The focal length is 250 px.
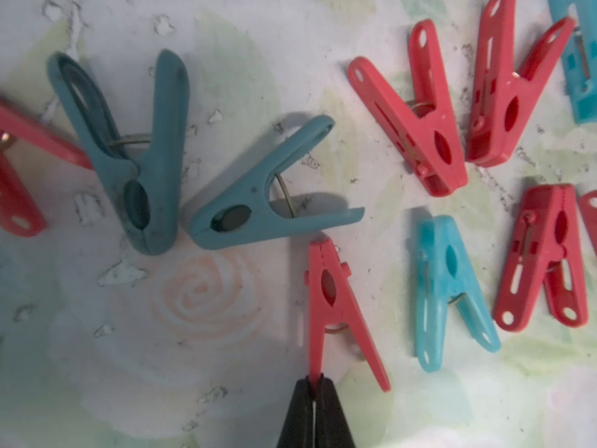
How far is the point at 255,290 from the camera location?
9.4 cm

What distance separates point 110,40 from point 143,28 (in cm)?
1.1

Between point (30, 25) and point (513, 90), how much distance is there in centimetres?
16.1

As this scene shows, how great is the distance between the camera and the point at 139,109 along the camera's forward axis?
0.091 m

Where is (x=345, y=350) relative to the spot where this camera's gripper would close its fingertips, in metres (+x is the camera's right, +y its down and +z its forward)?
(0.013, -0.009, 0.004)

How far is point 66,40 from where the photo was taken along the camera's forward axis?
0.089 meters

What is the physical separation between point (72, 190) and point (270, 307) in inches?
3.01

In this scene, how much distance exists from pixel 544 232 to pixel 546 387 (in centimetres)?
7.2

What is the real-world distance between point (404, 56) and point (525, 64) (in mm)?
48

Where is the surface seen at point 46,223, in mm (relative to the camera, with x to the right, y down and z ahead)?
(-84, 0, 90)

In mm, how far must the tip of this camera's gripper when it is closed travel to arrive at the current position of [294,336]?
17

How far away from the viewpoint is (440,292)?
88mm

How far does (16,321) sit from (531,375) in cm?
20.4

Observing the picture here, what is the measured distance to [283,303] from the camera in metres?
0.095

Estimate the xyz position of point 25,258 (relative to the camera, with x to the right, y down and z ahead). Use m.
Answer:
(-0.091, 0.011, 0.089)

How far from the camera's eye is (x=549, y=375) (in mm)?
104

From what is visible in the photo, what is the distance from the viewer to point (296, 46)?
0.093 m

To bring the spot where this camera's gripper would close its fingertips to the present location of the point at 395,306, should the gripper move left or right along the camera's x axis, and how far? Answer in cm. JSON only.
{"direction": "right", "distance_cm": 3.3}

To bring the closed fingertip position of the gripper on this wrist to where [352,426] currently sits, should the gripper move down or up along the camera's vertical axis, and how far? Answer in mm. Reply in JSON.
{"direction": "down", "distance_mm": 22}

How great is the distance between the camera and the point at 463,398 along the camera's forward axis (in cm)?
10.1

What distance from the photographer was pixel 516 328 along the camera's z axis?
3.59 inches

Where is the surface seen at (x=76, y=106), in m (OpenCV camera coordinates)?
(-0.063, -0.031, 0.077)
